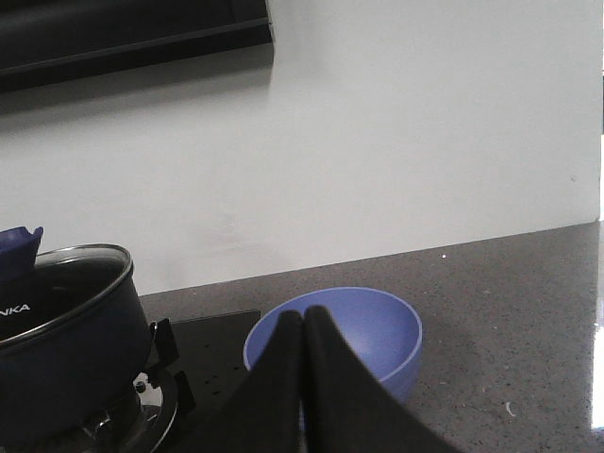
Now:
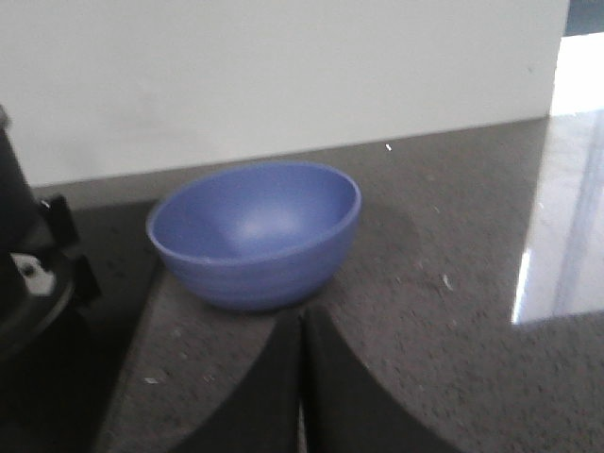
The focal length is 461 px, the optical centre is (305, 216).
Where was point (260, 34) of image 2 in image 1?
[325, 163]
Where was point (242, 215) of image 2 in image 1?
hidden
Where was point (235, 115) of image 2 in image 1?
[303, 230]
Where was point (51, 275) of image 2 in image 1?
[158, 389]
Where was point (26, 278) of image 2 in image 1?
[139, 394]
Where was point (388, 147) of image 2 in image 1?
[443, 256]
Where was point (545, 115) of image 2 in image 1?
[595, 222]
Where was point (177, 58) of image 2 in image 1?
[255, 187]
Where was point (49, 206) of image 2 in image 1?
[156, 327]
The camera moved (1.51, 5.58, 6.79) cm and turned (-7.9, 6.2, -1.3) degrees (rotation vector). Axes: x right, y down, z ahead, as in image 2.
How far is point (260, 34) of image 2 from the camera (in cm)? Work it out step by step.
Same point in image 1: (325, 163)
Lens distortion: small
With the camera's turn undone = (325, 163) rotated by (7.9, -6.2, 1.3) degrees = (277, 97)
Disparity in y = 97 - 34 = 63 px
Pixels from centre = 97 - 216 = -119 px
Depth = (focal length * move down - pixels from centre * move ahead) / disparity = (461 * 5.58 - (-119) * 6.79) / 63 = (2572.38 - (-808.01)) / 63 = 3380.39 / 63 = 53.7 cm
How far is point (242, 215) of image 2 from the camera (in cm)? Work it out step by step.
Same point in image 1: hidden, so can't triangulate
Estimated depth ≈ 40.6 cm
